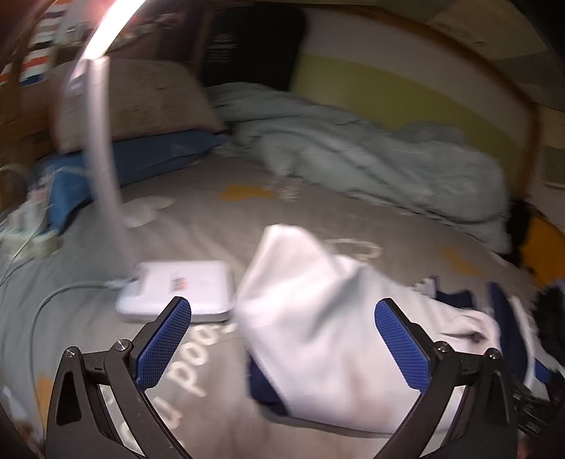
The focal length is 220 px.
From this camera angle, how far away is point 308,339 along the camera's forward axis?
0.508ft

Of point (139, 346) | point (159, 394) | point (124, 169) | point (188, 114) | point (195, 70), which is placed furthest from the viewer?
point (195, 70)

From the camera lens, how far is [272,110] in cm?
67.2

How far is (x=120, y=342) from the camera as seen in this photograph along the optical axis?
0.200ft

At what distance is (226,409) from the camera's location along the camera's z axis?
0.13 m

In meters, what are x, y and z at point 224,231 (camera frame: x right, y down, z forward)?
(-0.094, -0.006, 0.354)

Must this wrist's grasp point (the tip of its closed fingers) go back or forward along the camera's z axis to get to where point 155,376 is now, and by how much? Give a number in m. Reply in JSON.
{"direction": "back", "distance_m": 0.069}

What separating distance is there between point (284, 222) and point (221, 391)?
1.078ft

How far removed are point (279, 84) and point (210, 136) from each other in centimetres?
42.8

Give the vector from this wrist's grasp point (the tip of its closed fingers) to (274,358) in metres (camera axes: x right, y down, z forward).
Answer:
(-0.004, 0.055, 0.010)

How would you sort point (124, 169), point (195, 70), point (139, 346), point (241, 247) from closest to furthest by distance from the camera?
1. point (139, 346)
2. point (241, 247)
3. point (124, 169)
4. point (195, 70)

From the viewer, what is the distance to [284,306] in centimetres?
16.7

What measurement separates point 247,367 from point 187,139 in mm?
692

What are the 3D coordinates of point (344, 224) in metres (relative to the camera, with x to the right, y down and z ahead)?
(0.145, -0.024, 0.485)

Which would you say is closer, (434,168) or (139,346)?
(139,346)

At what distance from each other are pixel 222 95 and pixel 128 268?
79.7 centimetres

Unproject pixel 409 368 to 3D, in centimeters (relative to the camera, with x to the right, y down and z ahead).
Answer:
(5.2, 5.3, 6.3)

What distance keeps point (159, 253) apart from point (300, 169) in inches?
19.43

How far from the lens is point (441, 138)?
0.68m

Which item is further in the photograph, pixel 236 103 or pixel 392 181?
pixel 236 103

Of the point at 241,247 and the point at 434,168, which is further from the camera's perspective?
the point at 434,168

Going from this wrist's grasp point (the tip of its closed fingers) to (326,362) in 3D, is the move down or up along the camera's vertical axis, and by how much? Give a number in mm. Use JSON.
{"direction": "down", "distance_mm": 64}

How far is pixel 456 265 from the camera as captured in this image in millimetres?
398

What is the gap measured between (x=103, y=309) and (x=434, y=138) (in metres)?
1.13

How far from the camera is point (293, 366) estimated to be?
13.8 cm

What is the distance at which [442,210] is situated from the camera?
560 mm

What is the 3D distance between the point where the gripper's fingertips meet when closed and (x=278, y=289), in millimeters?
49
